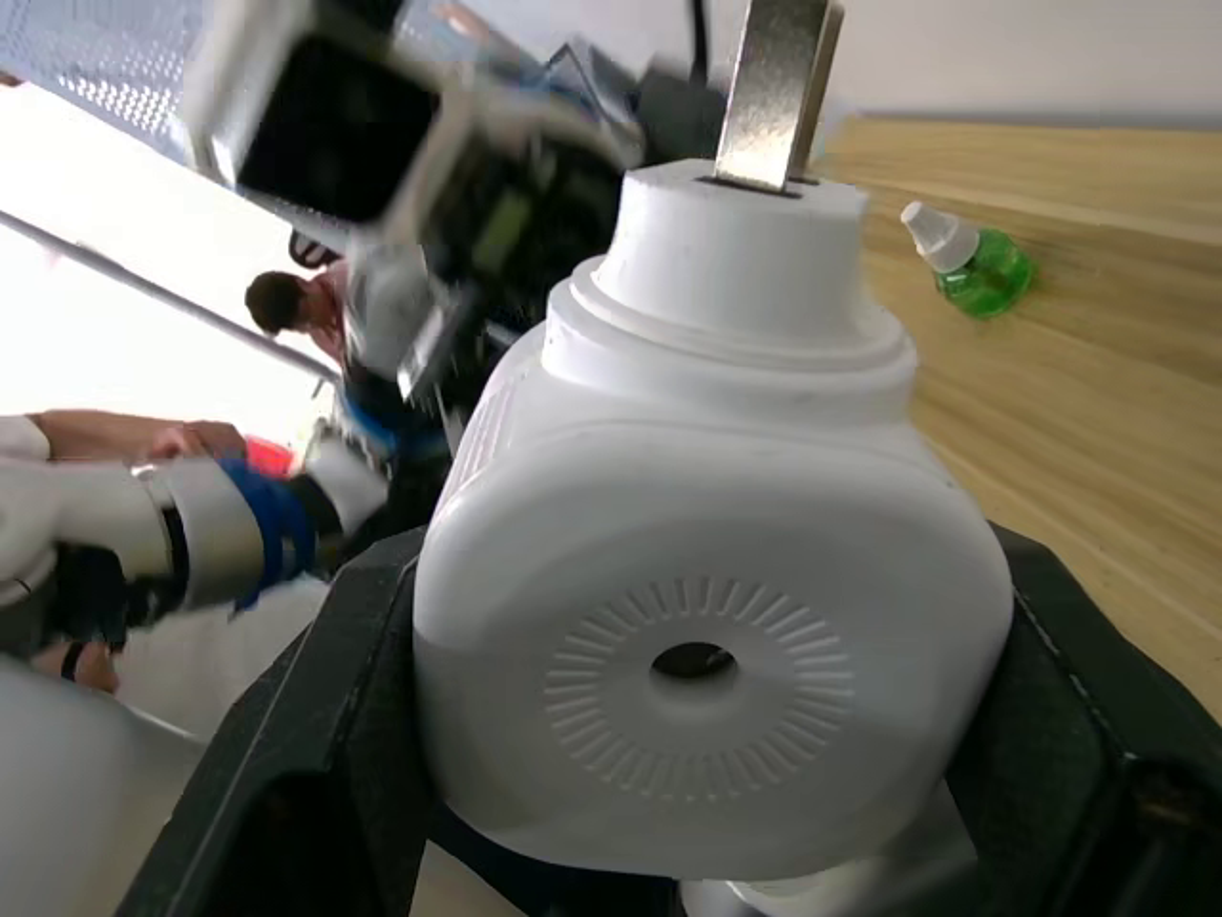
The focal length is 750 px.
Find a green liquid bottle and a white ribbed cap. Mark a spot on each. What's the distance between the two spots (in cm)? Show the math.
Green liquid bottle: pixel (982, 272), depth: about 41.0 cm
White ribbed cap: pixel (948, 239), depth: about 40.1 cm
Offset in the image plane: about 2.8 cm
Depth offset = 41.0 - 40.1 = 0.9 cm
Distance = sqrt(offset in the image plane^2 + depth offset^2) = sqrt(2.8^2 + 0.9^2) = 2.9 cm
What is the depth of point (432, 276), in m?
0.206
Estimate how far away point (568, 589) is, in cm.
6.6
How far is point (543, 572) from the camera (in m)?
0.065
